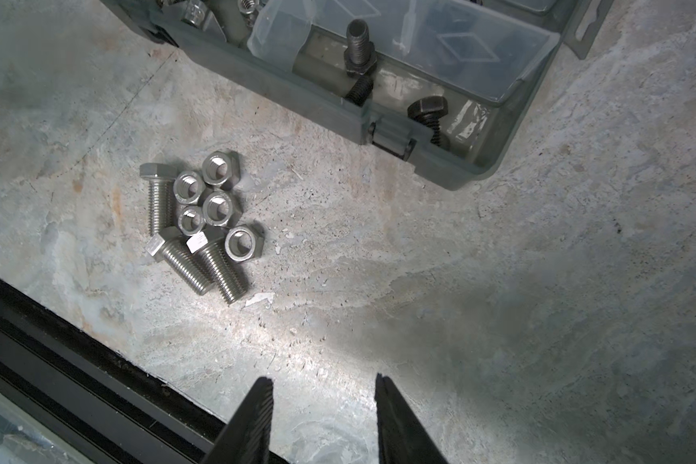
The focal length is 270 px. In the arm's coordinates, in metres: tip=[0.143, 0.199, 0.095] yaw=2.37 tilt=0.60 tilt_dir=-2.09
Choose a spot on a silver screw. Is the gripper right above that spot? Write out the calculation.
Silver screw: at (159, 174)
Where the gripper would land: (340, 332)
Error right in the picture: about -0.127 m
Error up in the picture: about 0.103 m
Picture right, in the arm's axes = (cos(yaw), sin(yaw)) = (cos(2.37), sin(2.37)) = (-0.717, 0.697)
Picture up, in the arm's axes = (-sin(yaw), cos(yaw)) = (-0.697, -0.717)
Move = error right * picture right + error up * picture up = -0.127 * (-0.717, 0.697) + 0.103 * (-0.697, -0.717) = (0.019, -0.162) m
Goal = tip + move = (0.143, 0.199) + (0.019, -0.162) = (0.162, 0.037) m
Distance to move = sqrt(0.019^2 + (-0.162)^2) = 0.163 m
Lined up (within 0.02 m)? 0.163 >= 0.02, so no
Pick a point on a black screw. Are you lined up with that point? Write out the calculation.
Black screw: at (427, 109)
Where the gripper would land: (340, 332)
Error right in the picture: about 0.056 m
Error up in the picture: about 0.130 m
Picture right, in the arm's axes = (cos(yaw), sin(yaw)) = (cos(2.37), sin(2.37)) = (-0.717, 0.697)
Picture up, in the arm's axes = (-sin(yaw), cos(yaw)) = (-0.697, -0.717)
Move = error right * picture right + error up * picture up = 0.056 * (-0.717, 0.697) + 0.130 * (-0.697, -0.717) = (-0.131, -0.054) m
Goal = tip + move = (0.143, 0.199) + (-0.131, -0.054) = (0.012, 0.145) m
Distance to move = sqrt((-0.131)^2 + (-0.054)^2) = 0.142 m
Lined up (within 0.02 m)? 0.142 >= 0.02, so no
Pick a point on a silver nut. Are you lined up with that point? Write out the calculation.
Silver nut: at (220, 171)
Where the gripper would land: (340, 332)
Error right in the picture: about -0.089 m
Error up in the picture: about 0.109 m
Picture right, in the arm's axes = (cos(yaw), sin(yaw)) = (cos(2.37), sin(2.37)) = (-0.717, 0.697)
Picture up, in the arm's axes = (-sin(yaw), cos(yaw)) = (-0.697, -0.717)
Move = error right * picture right + error up * picture up = -0.089 * (-0.717, 0.697) + 0.109 * (-0.697, -0.717) = (-0.012, -0.140) m
Goal = tip + move = (0.143, 0.199) + (-0.012, -0.140) = (0.131, 0.059) m
Distance to move = sqrt((-0.012)^2 + (-0.140)^2) = 0.141 m
Lined up (within 0.02 m)? 0.141 >= 0.02, so no
